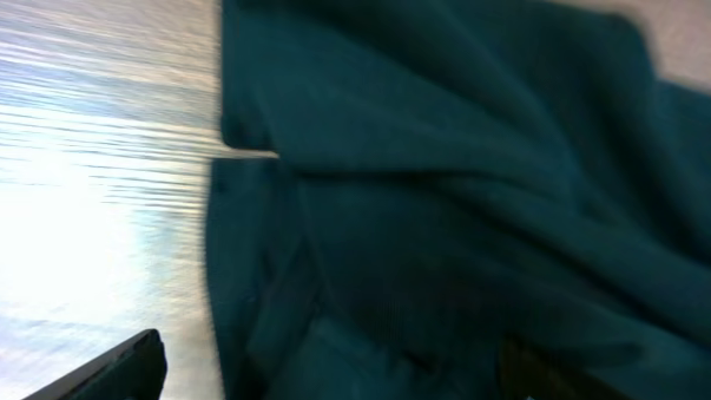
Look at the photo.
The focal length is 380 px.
Which way must you shift to be aligned with the garment near 473,210: left or right?
right
Would the hand remain short of the garment near 473,210 following a 20 cm forward move along its axis? (yes/no)
no
